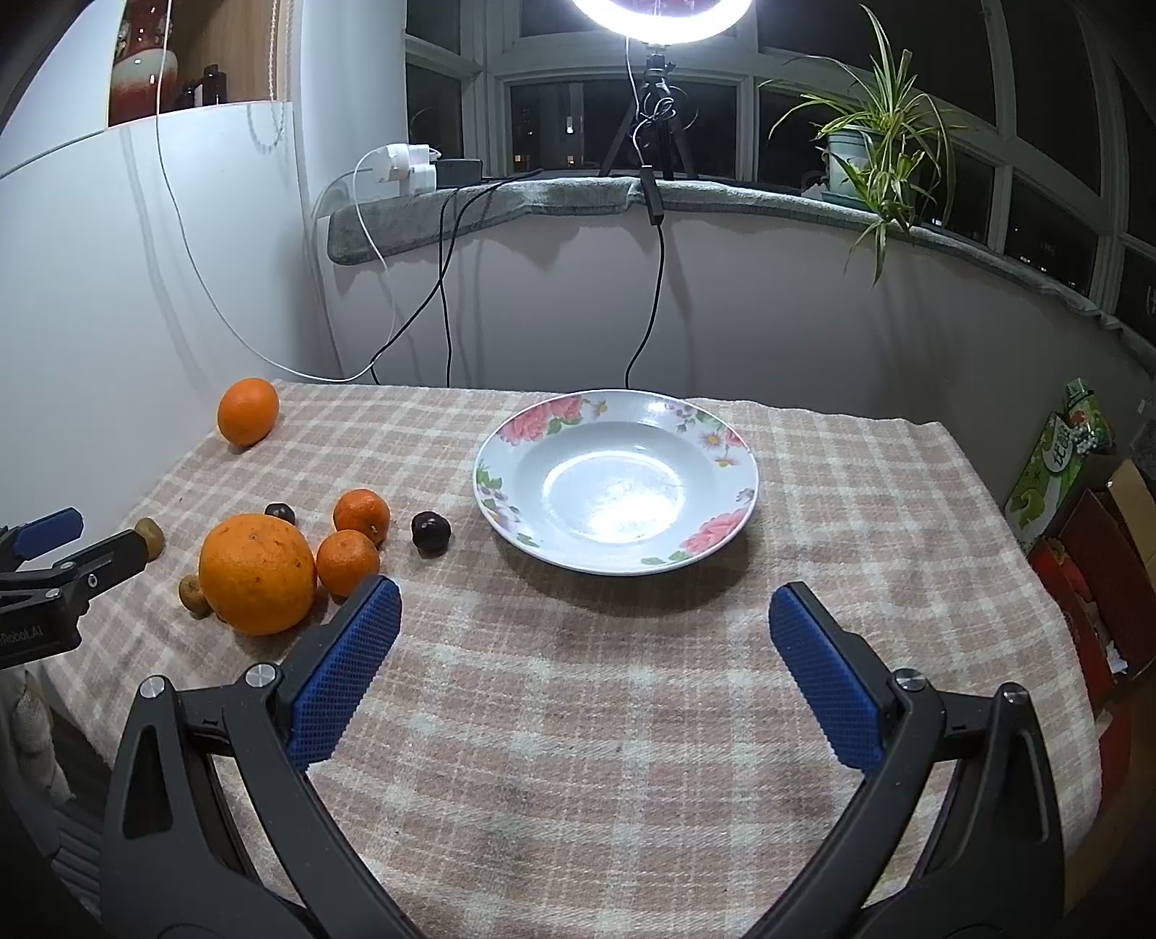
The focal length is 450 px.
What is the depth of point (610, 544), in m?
0.253
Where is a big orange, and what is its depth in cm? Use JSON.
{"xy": [259, 575], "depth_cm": 17.4}
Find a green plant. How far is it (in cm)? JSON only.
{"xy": [893, 161], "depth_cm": 28.1}
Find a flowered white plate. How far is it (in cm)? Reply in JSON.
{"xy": [623, 484], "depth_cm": 29.8}
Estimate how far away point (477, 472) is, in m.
0.266
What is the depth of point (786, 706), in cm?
16.7
